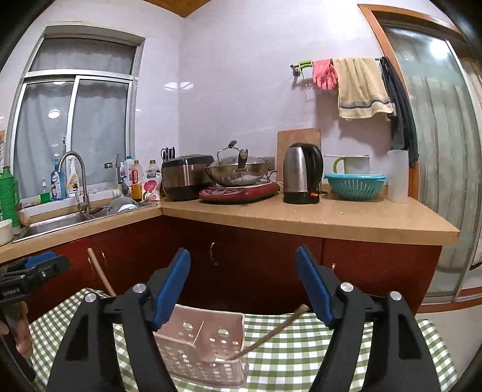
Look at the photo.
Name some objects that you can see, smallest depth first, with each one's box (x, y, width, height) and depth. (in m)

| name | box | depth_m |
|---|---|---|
| wooden stick | [87, 248, 30, 48] | 0.198 |
| teal plastic basket | [324, 173, 63, 28] | 0.650 |
| beige towel | [333, 58, 60, 61] | 0.658 |
| electric kettle | [283, 143, 40, 61] | 0.665 |
| pink rubber glove | [312, 59, 25, 31] | 0.713 |
| red induction cooker | [199, 182, 81, 22] | 0.778 |
| metal faucet | [59, 151, 31, 62] | 0.810 |
| wooden cutting board | [276, 128, 45, 54] | 1.010 |

